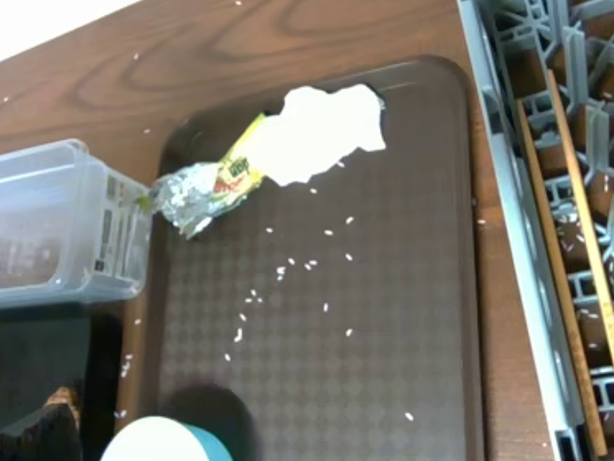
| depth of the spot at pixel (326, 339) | 0.416 m |
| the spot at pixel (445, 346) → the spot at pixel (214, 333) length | 0.203 m |
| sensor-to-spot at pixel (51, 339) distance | 0.565 m |
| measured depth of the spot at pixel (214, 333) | 0.469 m |
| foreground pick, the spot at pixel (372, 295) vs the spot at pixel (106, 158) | The spot at pixel (372, 295) |
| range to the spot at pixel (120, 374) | 0.510 m |
